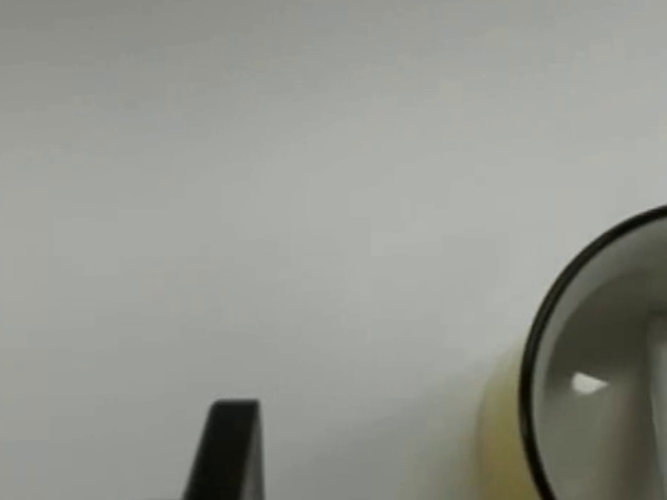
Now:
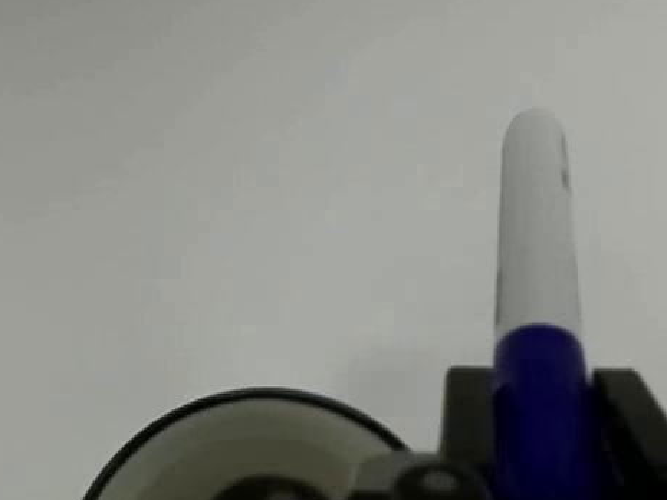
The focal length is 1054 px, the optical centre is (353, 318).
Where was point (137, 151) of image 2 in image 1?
[400, 18]
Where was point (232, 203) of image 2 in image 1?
[509, 53]
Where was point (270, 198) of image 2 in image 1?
[547, 42]
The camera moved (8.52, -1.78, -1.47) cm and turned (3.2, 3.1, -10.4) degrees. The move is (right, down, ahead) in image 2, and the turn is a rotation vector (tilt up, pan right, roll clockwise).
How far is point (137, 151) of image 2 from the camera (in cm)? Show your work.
In image 1: (400, 18)
Lens distortion: small
Corrected for the turn = (400, 18) rotated by (-3.2, -3.1, 10.4) degrees = (390, 89)
Parallax in x = 390 − 137 = 253 px
Pixels from centre = 390 − 353 = 37 px
Depth = (focal length × move right − pixels from centre × move ahead) ÷ parallax = (1054 × 8.52 − 37 × (-1.47)) ÷ 253 = (8980.08 − (-54.39)) ÷ 253 = 9034.47 ÷ 253 = 35.7 cm
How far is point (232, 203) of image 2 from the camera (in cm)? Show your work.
In image 1: (509, 53)
Lens distortion: small
Corrected for the turn = (509, 53) rotated by (-3.2, -3.1, 10.4) degrees = (489, 143)
Parallax in x = 489 − 232 = 257 px
Pixels from centre = 489 − 353 = 136 px
Depth = (focal length × move right − pixels from centre × move ahead) ÷ parallax = (1054 × 8.52 − 136 × (-1.47)) ÷ 257 = (8980.08 − (-199.92)) ÷ 257 = 9180 ÷ 257 = 35.7 cm
